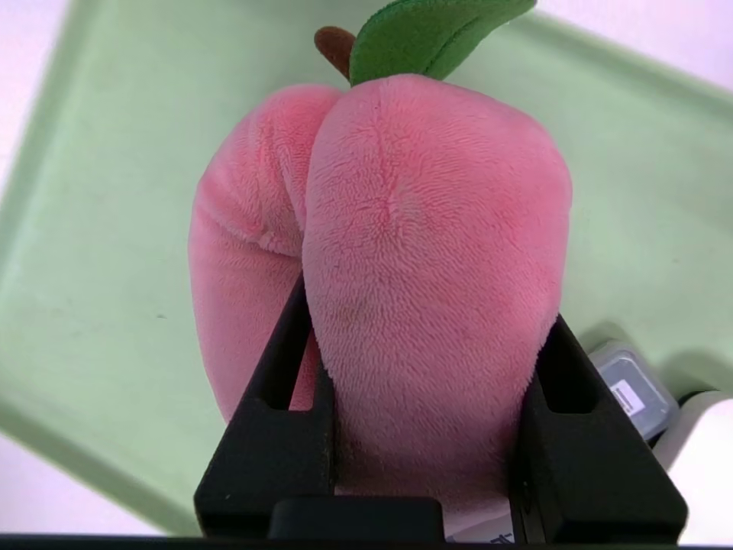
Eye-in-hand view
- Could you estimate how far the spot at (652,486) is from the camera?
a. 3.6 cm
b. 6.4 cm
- b.
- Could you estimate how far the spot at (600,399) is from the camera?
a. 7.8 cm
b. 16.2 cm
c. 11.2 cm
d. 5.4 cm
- a.
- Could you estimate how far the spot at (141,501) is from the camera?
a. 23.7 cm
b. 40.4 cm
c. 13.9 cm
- a.
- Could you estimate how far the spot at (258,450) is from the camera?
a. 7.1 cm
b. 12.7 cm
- a.
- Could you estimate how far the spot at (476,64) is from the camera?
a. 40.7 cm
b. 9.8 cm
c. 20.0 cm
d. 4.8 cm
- c.
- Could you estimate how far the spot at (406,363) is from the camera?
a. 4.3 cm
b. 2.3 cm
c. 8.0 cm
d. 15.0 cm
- c.
